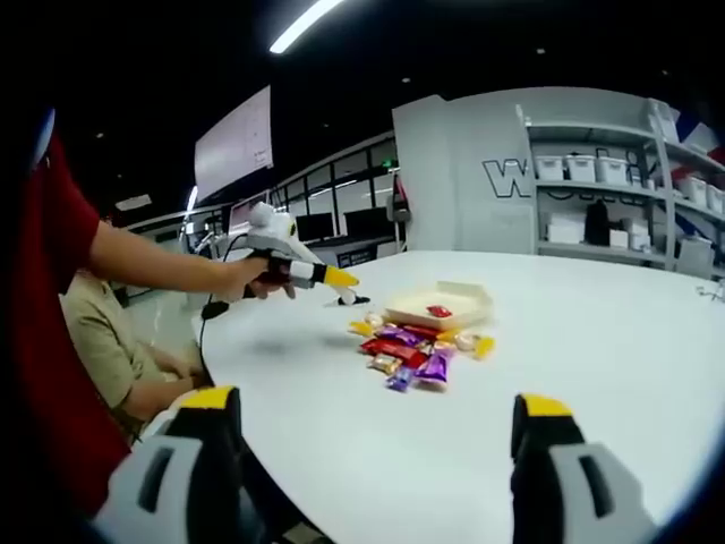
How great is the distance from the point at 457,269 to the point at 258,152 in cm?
81.8

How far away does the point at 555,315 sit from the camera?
349 mm

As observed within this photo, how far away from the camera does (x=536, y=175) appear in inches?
61.30

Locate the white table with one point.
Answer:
(589, 374)

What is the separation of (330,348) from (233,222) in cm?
89.0

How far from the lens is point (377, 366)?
29.0 centimetres

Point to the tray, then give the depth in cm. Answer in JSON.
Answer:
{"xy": [444, 308], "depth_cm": 42.1}

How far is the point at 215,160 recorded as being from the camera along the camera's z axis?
0.762m

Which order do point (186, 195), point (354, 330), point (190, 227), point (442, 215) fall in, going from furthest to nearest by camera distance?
point (190, 227)
point (186, 195)
point (442, 215)
point (354, 330)

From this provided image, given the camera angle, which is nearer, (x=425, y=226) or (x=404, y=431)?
(x=404, y=431)

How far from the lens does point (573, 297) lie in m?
0.407

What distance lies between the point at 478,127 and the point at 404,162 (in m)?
1.023

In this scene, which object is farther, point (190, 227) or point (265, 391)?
point (190, 227)

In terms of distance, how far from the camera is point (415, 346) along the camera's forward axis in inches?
12.48

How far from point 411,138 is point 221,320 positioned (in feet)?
9.241

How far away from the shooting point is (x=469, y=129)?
7.117 feet

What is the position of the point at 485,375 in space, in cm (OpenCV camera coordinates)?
(13.2, 10.7, 24.4)

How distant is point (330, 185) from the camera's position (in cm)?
414.7

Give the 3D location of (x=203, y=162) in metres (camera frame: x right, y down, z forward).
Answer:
(-0.809, -0.584, 0.801)
